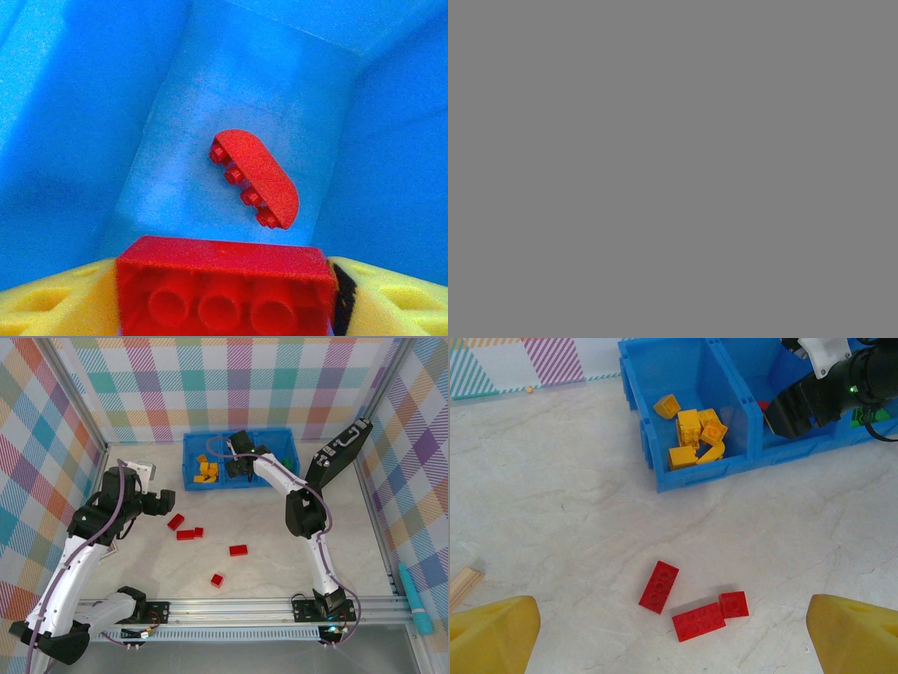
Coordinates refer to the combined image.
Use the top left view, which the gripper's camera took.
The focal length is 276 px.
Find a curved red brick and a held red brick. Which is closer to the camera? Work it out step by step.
Curved red brick: at (256, 178), depth ~ 14.5 cm
Held red brick: at (224, 273), depth ~ 7.5 cm
Comparison: 7.5 < 14.5
Closer: held red brick
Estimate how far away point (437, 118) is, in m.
0.112
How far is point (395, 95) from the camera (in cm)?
14.3
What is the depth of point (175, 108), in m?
0.178
